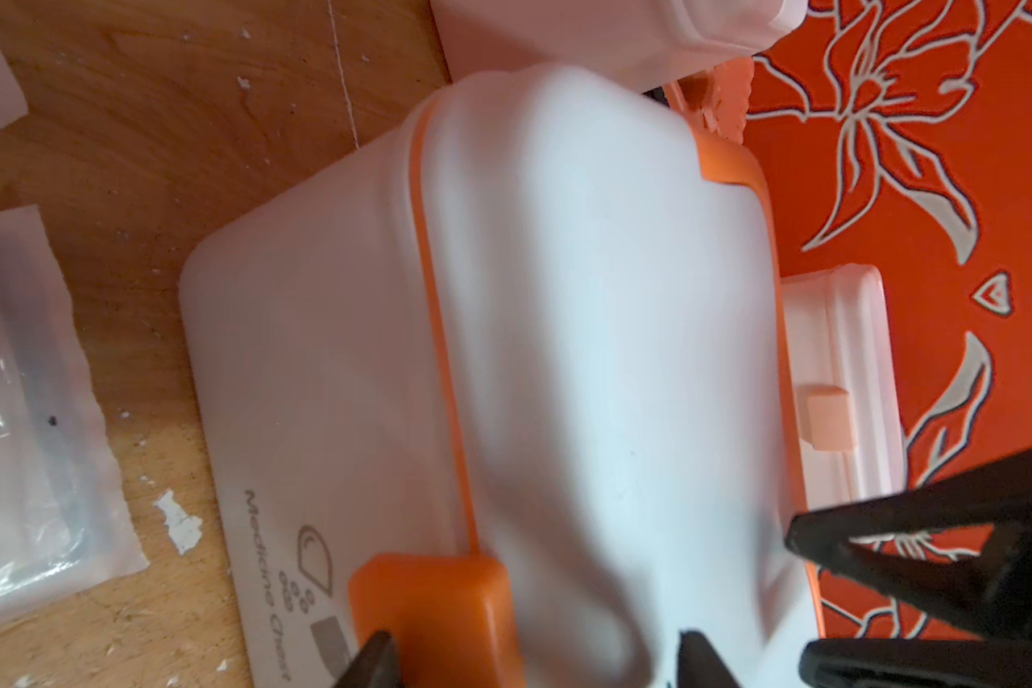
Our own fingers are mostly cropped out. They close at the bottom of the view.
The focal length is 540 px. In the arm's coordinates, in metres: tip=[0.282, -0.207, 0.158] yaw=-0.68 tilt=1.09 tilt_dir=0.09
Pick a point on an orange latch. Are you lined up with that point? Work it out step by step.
Orange latch: pixel (438, 680)
Spot straight below the gripper: (543, 658)
Gap right in the image ≈ -0.011 m
Gap up in the image ≈ -0.002 m
Image right, in the arm's axes = (cos(yaw), sin(yaw)) = (cos(-0.68), sin(-0.68)) = (0.778, -0.629)
Image up, in the arm's axes = (-sin(yaw), cos(yaw)) = (0.629, 0.778)
Move = gap right × image right + gap up × image up = -0.011 × (0.778, -0.629) + (-0.002) × (0.629, 0.778) = (-0.010, 0.005) m
Goal = tip + move = (0.282, -0.207) + (-0.010, 0.005) = (0.272, -0.202) m
Distance to move = √((-0.010)² + 0.005²) = 0.011 m
Lined up (within 0.02 m)? 0.011 < 0.02, so yes
